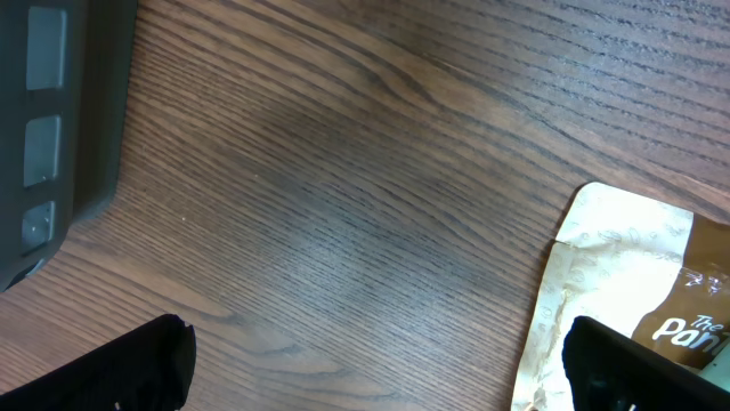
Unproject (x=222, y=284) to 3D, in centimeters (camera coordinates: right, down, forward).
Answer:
(-8.0, 4.3, 20.5)

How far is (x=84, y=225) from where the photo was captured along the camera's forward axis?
0.21m

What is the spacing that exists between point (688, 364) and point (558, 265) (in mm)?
66

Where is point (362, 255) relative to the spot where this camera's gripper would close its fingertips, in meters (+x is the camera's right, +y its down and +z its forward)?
(-0.001, -0.010, 0.085)

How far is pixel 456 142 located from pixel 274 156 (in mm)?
82

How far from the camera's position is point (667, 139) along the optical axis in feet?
0.45

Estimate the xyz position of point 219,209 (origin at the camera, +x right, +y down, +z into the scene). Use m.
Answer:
(-0.075, 0.001, 0.188)

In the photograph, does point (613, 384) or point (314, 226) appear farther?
point (314, 226)

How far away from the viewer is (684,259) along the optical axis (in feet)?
0.48

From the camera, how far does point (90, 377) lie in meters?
0.06

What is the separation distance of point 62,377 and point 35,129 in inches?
4.31

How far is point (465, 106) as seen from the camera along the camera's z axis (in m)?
0.15

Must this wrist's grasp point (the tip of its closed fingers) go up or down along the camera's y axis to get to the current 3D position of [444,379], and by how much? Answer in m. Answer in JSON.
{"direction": "down", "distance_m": 0.058}

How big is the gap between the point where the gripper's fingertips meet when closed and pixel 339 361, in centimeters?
12.4

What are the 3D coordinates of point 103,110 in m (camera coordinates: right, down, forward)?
(-0.118, -0.043, 0.164)

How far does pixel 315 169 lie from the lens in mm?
170

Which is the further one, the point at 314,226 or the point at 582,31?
the point at 314,226

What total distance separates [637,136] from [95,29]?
21.3cm

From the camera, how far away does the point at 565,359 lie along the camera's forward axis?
95 mm

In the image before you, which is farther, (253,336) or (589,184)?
(253,336)

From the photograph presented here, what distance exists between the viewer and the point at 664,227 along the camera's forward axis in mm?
145

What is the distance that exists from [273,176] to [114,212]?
101 mm

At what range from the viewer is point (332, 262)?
0.607ft

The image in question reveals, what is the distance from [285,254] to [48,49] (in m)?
0.12

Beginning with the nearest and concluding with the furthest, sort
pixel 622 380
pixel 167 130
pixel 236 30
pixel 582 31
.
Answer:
pixel 622 380 < pixel 582 31 < pixel 236 30 < pixel 167 130

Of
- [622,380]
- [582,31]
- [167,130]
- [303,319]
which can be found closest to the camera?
[622,380]

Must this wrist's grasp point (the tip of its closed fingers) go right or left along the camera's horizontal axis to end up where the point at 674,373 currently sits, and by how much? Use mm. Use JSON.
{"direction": "right", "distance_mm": 55}
